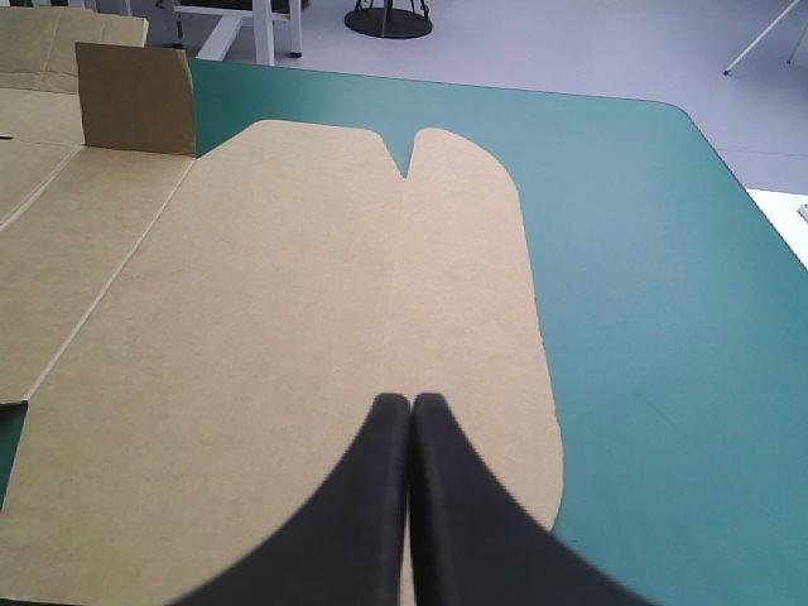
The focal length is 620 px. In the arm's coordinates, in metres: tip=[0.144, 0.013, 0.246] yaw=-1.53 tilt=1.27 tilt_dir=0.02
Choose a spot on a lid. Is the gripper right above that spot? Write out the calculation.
Lid: pixel (292, 316)
Going straight down, the gripper lands: below the picture
Offset right in the picture ≈ -0.057 m
Offset up in the picture ≈ 0.211 m
Picture right, in the arm's axes = (cos(yaw), sin(yaw)) = (cos(-1.53), sin(-1.53)) = (0.041, -0.999)
Picture up, in the arm's axes = (-sin(yaw), cos(yaw)) = (0.999, 0.041)
Move = offset right · picture right + offset up · picture up = -0.057 · (0.041, -0.999) + 0.211 · (0.999, 0.041) = (0.208, 0.066) m
Goal = tip + move = (0.144, 0.013) + (0.208, 0.066) = (0.352, 0.079) m
Distance to move = √(0.208² + 0.066²) = 0.218 m
Lined up (within 0.02 m)? 0.218 ≥ 0.02, so no
